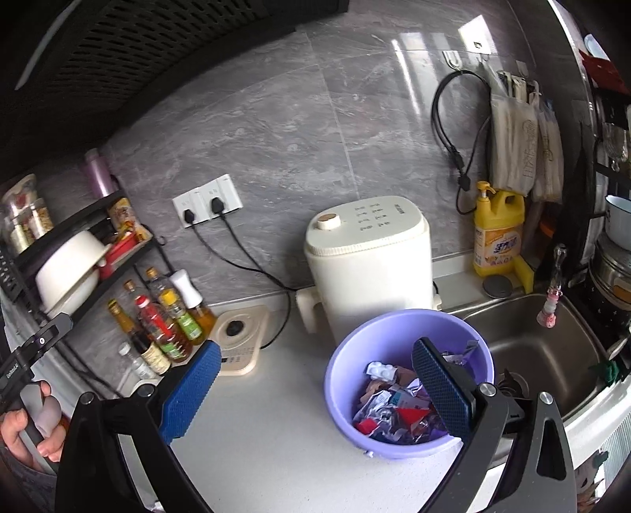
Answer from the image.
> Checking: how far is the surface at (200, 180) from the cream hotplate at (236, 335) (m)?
0.393 m
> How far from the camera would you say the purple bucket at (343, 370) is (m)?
0.285 m
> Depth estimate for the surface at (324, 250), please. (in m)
0.333 m
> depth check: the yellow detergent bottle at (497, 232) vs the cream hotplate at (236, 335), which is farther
The cream hotplate
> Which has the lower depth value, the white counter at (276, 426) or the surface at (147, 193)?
The white counter at (276, 426)
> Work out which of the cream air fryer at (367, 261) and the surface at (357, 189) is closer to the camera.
The cream air fryer at (367, 261)
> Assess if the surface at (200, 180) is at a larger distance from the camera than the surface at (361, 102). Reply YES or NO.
YES
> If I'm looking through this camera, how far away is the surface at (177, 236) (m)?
0.578 m
